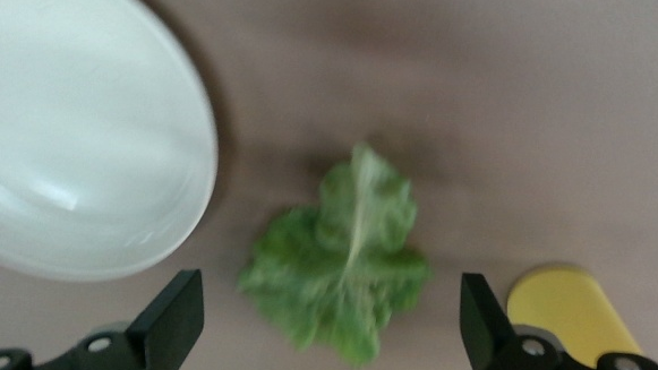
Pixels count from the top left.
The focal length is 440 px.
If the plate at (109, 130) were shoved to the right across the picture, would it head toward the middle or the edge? The middle.
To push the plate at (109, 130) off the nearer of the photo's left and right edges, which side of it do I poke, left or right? Right.
